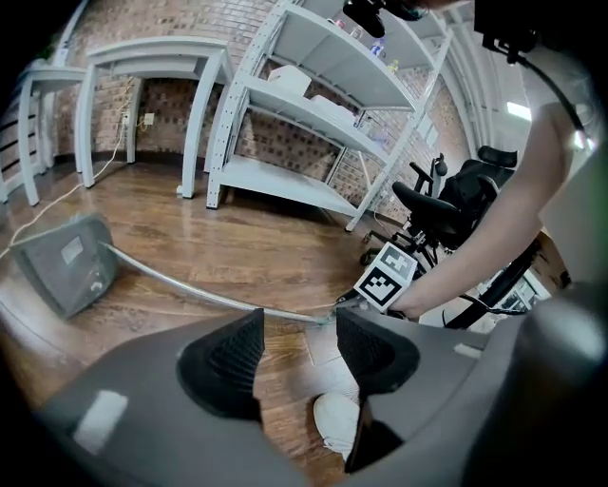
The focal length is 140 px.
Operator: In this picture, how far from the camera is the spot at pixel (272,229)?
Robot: 716 millimetres
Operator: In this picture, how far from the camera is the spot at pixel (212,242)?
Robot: 488 millimetres
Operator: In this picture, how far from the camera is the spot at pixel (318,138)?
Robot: 1131 millimetres
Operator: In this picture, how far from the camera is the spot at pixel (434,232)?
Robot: 625 millimetres
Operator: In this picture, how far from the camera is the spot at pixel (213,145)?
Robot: 848 millimetres
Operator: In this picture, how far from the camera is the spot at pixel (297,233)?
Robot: 791 millimetres
